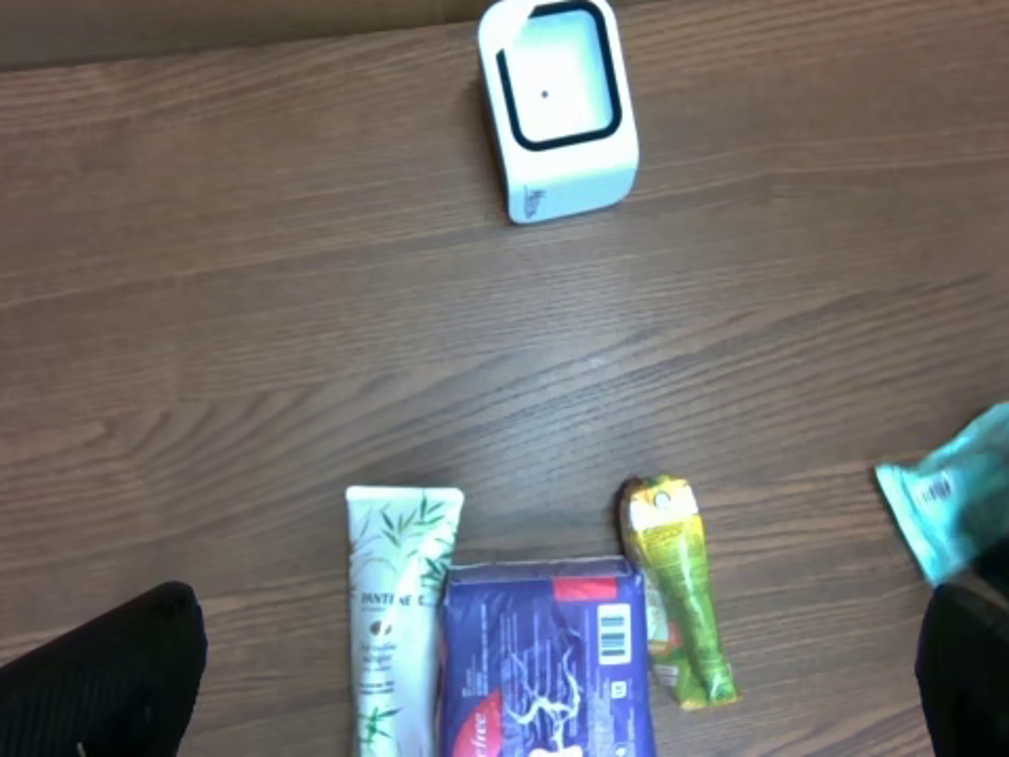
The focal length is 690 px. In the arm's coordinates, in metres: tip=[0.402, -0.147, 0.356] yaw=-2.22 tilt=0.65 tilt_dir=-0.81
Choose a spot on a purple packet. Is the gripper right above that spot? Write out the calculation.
Purple packet: at (543, 619)
Going straight down, the gripper lands at: (477, 531)
Offset right in the picture ≈ 0.038 m
Offset up in the picture ≈ -0.048 m
Picture right, in the arm's axes = (cos(yaw), sin(yaw)) = (cos(-2.22), sin(-2.22)) = (-0.605, -0.797)
Picture up, in the arm's axes = (-sin(yaw), cos(yaw)) = (0.797, -0.605)
Move = offset right * picture right + offset up * picture up = 0.038 * (-0.605, -0.797) + (-0.048) * (0.797, -0.605) = (-0.061, -0.001) m
Goal = tip + move = (0.402, -0.147) + (-0.061, -0.001) = (0.341, -0.148) m
Length of the move = sqrt((-0.061)^2 + (-0.001)^2) = 0.061 m
Lined up (within 0.02 m)? 0.061 >= 0.02, so no
